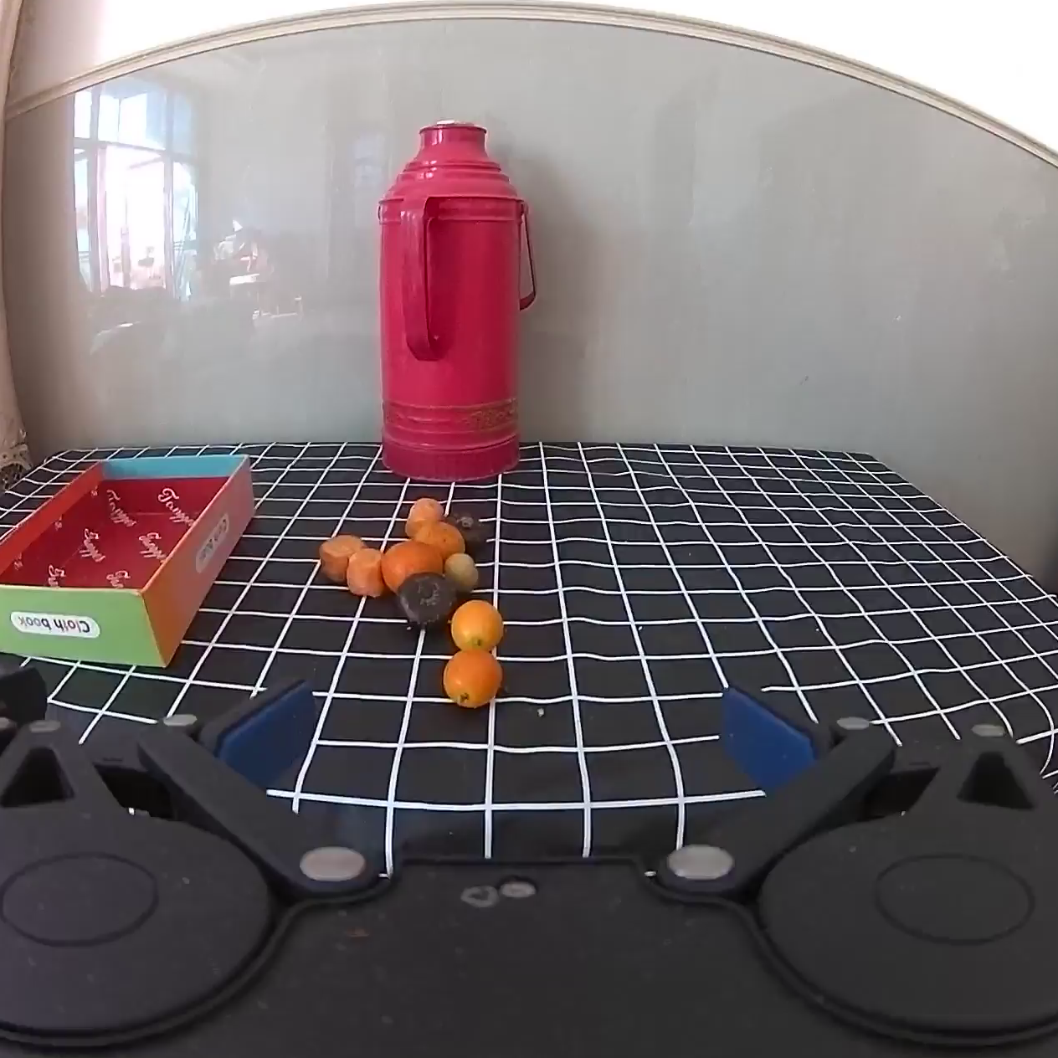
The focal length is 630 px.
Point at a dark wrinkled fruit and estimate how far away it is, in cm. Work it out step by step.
Location: (424, 598)
Opposite edges: (397, 600), (457, 600)
Size in the image = 457 - 397 = 60 px
Physical size: about 3.8 cm
Depth = focal length * physical size / size in the image = 630 * 3.8 / 60 = 39.9 cm
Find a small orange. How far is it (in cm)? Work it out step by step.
Location: (471, 678)
Opposite edges: (443, 678), (501, 678)
Size in the image = 501 - 443 = 58 px
Physical size: about 3.1 cm
Depth = focal length * physical size / size in the image = 630 * 3.1 / 58 = 33.7 cm
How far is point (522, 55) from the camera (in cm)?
55.4
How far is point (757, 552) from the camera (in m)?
0.500
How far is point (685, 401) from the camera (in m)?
0.737
